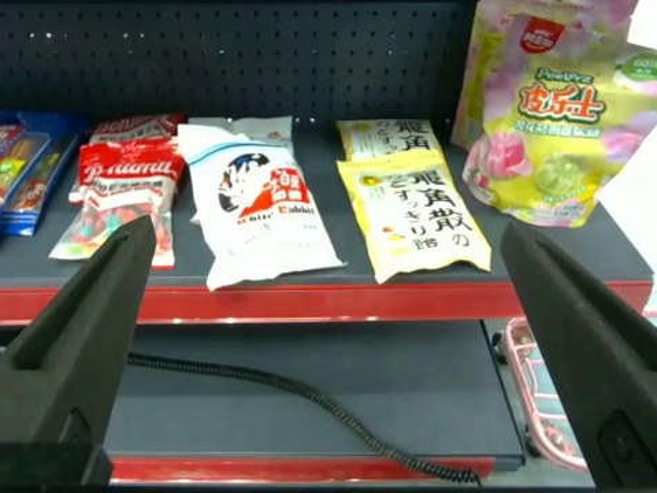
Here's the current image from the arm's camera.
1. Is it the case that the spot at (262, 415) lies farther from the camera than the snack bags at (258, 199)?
Yes.
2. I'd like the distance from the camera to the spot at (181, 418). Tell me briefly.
The z-distance from the camera to the spot at (181, 418) is 24.3 in.
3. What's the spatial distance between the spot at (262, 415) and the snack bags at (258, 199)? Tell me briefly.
The spot at (262, 415) and the snack bags at (258, 199) sit about 14.1 in from each other.
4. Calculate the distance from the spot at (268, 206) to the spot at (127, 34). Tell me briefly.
A string stretched from the spot at (268, 206) to the spot at (127, 34) would measure 10.6 in.
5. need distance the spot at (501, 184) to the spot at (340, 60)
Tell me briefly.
The distance from the spot at (501, 184) to the spot at (340, 60) is 8.8 in.
